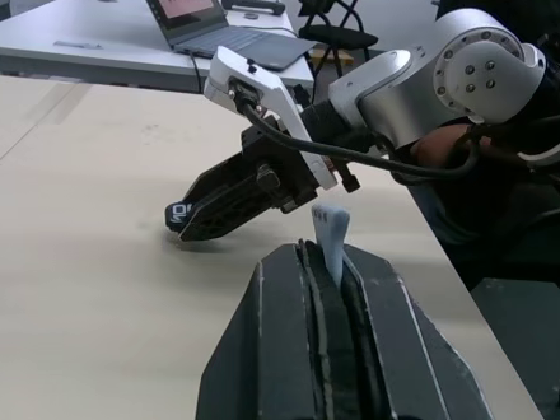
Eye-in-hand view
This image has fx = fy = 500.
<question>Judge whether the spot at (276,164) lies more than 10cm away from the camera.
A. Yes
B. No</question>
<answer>A</answer>
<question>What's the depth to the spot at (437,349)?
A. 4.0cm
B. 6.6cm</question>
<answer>B</answer>
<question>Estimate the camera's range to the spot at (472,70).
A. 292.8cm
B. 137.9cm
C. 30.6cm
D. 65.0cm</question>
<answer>C</answer>
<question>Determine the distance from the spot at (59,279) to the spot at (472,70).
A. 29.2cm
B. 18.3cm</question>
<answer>A</answer>
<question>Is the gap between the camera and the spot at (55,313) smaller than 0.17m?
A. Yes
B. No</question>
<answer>B</answer>
